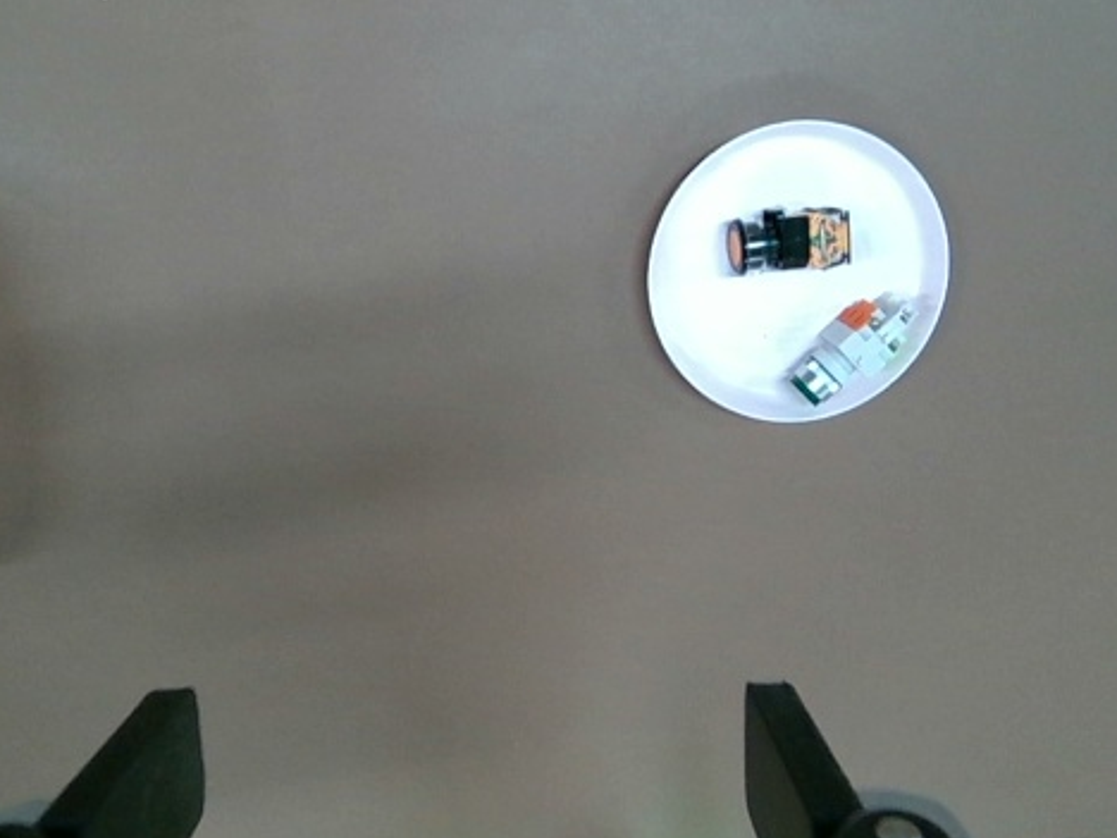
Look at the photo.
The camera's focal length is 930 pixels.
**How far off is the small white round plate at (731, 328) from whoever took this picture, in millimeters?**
Close to 582 millimeters.

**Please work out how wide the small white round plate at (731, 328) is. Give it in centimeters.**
My estimate is 18.7 centimeters.

